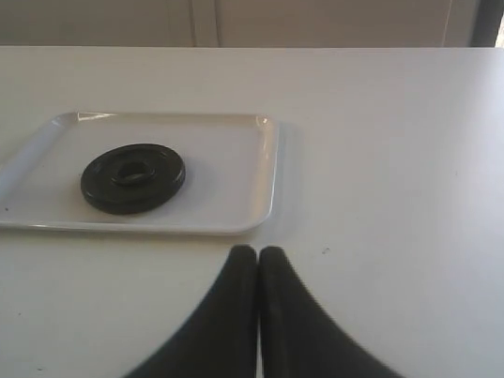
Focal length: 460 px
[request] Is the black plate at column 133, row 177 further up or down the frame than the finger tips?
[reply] The black plate at column 133, row 177 is further up in the frame.
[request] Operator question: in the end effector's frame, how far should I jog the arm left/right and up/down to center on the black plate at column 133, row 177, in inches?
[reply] Move the gripper 4.3 in to the left and 3.9 in down.
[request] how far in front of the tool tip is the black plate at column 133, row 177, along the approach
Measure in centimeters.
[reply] Looks like 29.6 cm.
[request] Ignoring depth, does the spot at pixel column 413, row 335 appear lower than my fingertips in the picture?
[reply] Yes.
